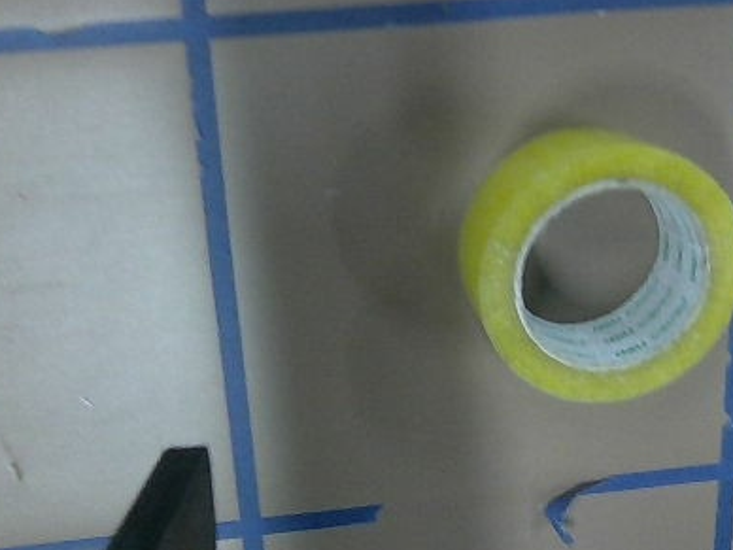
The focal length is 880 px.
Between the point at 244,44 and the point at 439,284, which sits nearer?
the point at 244,44

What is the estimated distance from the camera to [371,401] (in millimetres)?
418

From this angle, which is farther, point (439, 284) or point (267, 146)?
point (439, 284)

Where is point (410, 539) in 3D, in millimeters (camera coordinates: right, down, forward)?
(22, 132, 442)

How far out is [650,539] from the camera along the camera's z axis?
1.485 ft

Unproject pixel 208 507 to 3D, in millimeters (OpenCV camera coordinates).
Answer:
(-26, 38, 147)

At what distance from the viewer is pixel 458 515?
0.440m

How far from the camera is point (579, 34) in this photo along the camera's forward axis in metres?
0.373

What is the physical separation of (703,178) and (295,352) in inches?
7.58

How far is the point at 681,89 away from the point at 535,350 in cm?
13.5

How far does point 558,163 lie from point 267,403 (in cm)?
17.5

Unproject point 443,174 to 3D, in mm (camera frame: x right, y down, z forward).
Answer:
(34, -44, 388)

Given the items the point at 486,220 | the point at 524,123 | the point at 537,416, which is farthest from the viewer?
the point at 537,416

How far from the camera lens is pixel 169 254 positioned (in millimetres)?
390

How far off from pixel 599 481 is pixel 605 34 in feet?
0.713

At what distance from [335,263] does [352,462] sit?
10.0 cm

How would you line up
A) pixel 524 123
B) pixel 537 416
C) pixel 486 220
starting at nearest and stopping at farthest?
pixel 486 220, pixel 524 123, pixel 537 416

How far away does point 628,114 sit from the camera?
38.5 cm

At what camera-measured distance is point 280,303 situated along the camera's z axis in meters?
0.400

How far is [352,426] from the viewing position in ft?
1.381

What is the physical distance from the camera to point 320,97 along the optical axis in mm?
373

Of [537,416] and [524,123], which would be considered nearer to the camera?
[524,123]

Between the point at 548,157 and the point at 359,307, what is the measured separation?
11.2 cm
